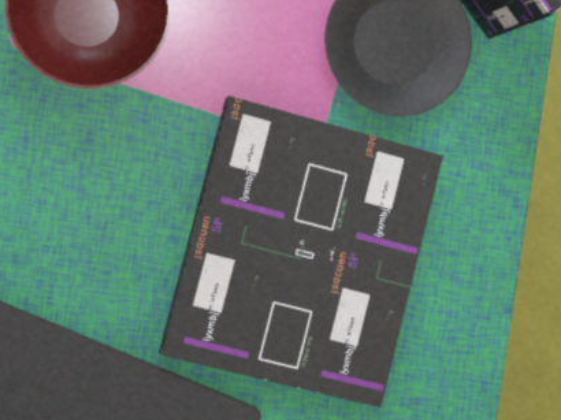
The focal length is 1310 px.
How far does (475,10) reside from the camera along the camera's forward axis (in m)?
1.28

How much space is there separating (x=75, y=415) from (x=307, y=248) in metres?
0.26

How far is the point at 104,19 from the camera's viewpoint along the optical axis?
123.4 cm

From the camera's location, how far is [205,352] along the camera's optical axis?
4.022 feet

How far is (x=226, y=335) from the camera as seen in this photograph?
1.23 meters

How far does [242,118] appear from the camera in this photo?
1232 millimetres

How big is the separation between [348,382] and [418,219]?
6.67 inches

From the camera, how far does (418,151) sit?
126.3 centimetres

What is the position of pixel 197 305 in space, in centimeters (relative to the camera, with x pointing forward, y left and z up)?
(122.4, 7.7, -8.9)

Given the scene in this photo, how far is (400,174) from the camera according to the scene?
4.132 feet

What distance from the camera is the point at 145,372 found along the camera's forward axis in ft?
4.05

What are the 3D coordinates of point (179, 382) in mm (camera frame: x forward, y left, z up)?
(1239, 94, -162)

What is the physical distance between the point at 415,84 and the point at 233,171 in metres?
0.21
